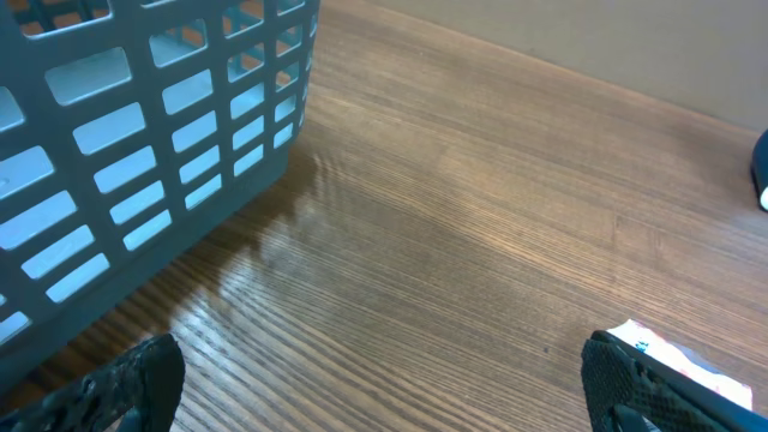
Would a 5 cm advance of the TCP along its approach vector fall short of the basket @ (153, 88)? yes
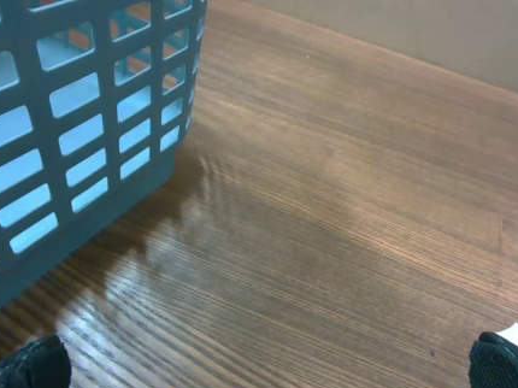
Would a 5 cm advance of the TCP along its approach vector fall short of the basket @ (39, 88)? yes
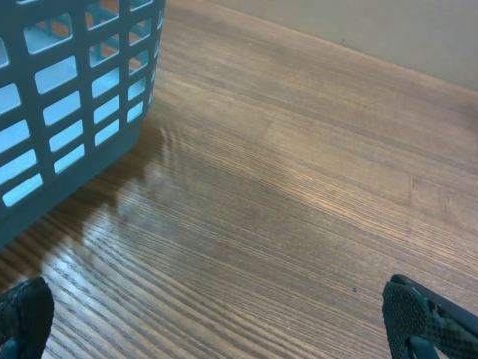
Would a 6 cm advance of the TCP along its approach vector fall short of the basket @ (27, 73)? yes
